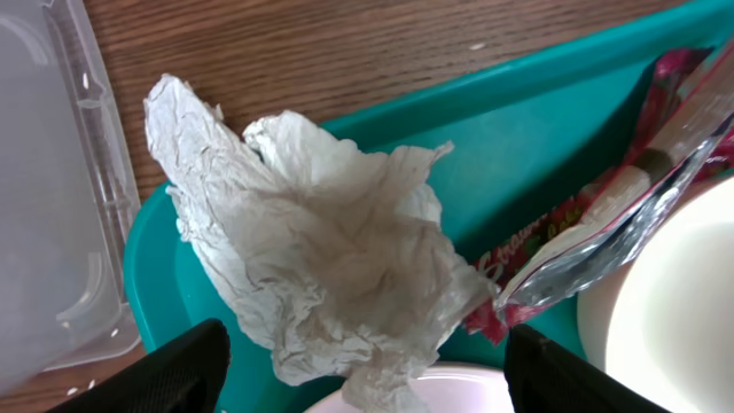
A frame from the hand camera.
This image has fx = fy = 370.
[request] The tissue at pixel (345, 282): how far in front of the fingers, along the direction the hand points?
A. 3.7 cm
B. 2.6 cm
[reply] A
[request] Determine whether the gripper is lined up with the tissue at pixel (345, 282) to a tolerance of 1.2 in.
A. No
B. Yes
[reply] B
